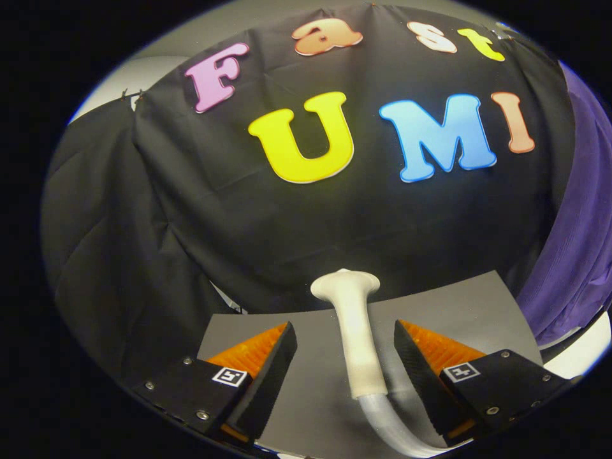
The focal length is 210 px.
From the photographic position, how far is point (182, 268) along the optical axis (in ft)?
2.311

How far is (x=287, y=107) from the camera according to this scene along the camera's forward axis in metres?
0.549

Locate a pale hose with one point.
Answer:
(389, 423)

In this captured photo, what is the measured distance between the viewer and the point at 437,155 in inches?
20.82

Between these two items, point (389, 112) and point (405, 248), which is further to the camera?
point (405, 248)

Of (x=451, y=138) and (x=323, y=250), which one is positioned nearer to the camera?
(x=451, y=138)

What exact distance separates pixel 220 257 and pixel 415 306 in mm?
729

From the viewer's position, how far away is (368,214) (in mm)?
665

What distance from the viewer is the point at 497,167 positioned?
46.7 cm

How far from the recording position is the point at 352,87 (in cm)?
49.5

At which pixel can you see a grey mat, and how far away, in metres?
(469, 306), 0.203 metres

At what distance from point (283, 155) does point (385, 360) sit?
63.4 cm

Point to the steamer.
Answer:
(353, 331)

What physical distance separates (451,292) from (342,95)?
655 millimetres

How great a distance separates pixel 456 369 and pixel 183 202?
837mm

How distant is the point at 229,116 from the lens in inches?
22.32

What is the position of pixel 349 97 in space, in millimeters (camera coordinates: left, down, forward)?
(-111, -470, 515)

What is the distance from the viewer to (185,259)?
72.5 cm

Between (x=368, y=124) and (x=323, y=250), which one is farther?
(x=323, y=250)

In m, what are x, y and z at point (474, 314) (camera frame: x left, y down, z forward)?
(-0.220, 0.131, 0.189)
